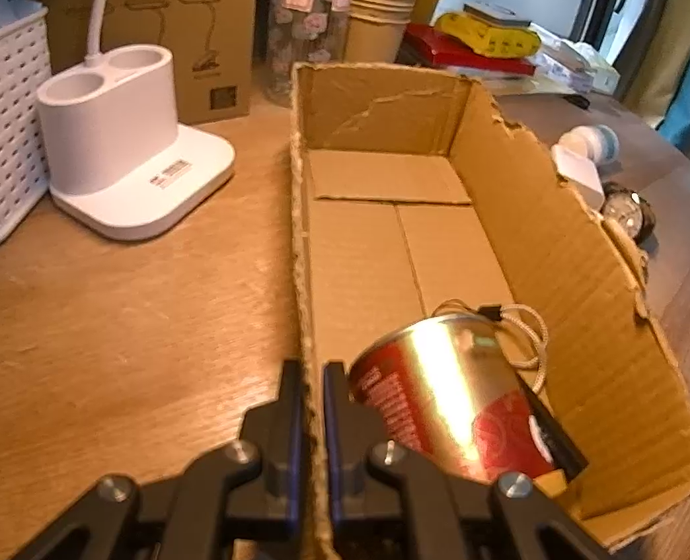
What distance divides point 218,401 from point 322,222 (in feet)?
0.38

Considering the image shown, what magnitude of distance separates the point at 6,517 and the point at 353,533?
138 mm

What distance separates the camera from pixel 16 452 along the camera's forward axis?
11.1cm

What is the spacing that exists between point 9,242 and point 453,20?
0.52m

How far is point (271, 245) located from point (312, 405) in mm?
123

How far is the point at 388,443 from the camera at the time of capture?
0.273 ft

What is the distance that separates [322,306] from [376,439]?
0.10 meters

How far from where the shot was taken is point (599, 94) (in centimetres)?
56.7

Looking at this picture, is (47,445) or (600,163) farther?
(600,163)

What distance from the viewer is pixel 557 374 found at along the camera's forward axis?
0.553 feet

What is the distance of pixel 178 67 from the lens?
242 mm

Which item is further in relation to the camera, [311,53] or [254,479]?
[311,53]

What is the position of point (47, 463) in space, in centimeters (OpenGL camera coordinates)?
(-11.3, -7.3, -11.3)

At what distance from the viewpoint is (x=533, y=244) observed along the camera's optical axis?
0.640 feet

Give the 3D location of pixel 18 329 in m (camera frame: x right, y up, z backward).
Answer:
(-0.154, -0.025, -0.145)

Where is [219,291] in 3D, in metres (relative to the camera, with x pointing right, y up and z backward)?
(-0.059, -0.006, -0.185)

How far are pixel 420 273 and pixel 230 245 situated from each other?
100 millimetres

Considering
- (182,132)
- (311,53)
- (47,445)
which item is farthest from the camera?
(311,53)

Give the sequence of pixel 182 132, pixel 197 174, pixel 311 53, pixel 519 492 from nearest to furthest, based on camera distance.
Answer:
pixel 519 492 < pixel 197 174 < pixel 182 132 < pixel 311 53

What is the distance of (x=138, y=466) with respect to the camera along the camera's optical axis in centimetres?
12.5

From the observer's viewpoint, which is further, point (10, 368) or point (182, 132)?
point (182, 132)

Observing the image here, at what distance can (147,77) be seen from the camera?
189 mm

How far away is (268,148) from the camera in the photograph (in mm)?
269
